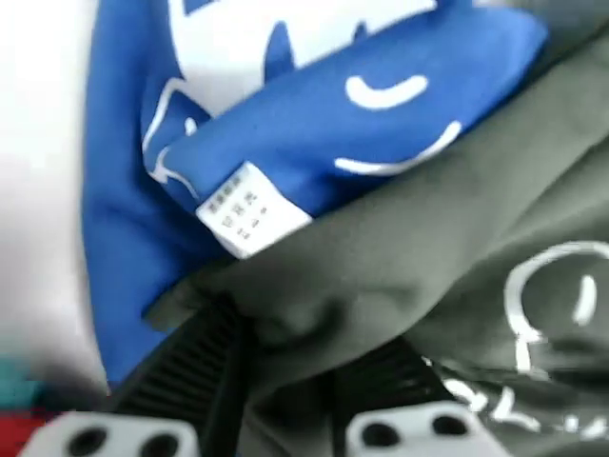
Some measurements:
**The spot at pixel (104, 267) and the spot at pixel (411, 381): which one is nearer to the camera? Return JSON.**
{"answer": "spot at pixel (411, 381)"}

**Please report the distance between the lens and the spot at pixel (112, 345). In mm, please. Return JSON.**
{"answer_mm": 117}

**Work out how far the spot at pixel (112, 345) is from the spot at pixel (67, 70). In mm, please. Return JSON.**
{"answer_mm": 70}

**From the camera's viewpoint, is the spot at pixel (111, 52) closer in than the spot at pixel (74, 279)? Return JSON.**
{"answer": true}

